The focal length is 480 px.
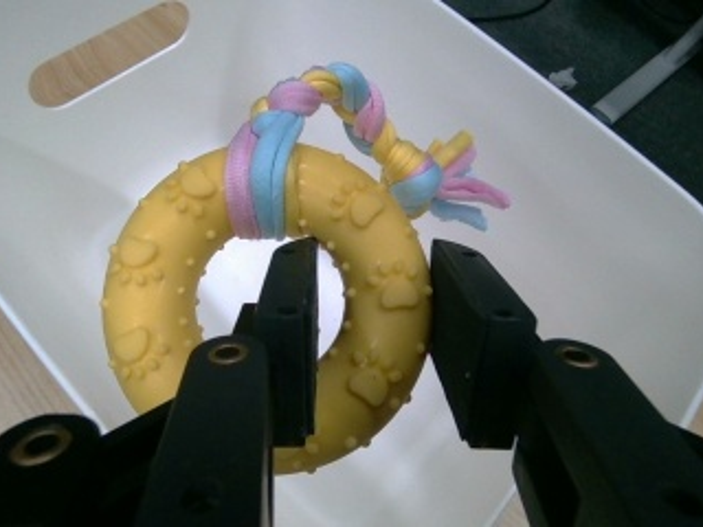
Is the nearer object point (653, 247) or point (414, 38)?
point (653, 247)

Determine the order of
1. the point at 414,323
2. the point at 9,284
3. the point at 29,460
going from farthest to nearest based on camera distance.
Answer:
the point at 9,284 → the point at 414,323 → the point at 29,460

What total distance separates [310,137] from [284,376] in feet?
0.836

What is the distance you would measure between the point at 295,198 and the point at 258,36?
0.668 ft

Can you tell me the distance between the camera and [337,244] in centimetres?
9.5

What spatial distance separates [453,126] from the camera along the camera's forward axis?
0.730 feet

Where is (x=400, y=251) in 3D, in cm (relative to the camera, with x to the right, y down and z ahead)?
(0.9, -0.2, 9.3)

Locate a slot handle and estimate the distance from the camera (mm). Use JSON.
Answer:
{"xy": [106, 49], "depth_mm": 342}

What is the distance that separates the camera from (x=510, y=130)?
202mm

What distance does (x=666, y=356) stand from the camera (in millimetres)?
165

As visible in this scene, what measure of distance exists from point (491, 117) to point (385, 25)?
6.3 centimetres

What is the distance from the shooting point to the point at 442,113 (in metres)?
0.222

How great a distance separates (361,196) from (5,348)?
253 millimetres

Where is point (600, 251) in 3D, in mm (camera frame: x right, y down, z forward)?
(105, -5, 204)

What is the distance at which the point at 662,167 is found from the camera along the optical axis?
49.53 inches

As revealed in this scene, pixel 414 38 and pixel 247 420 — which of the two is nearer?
pixel 247 420

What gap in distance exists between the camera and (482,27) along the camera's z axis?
1.367 meters

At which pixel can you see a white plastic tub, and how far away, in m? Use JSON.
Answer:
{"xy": [576, 185], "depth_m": 0.196}

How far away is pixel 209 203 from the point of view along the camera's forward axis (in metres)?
0.095

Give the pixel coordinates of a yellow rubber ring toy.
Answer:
(168,297)
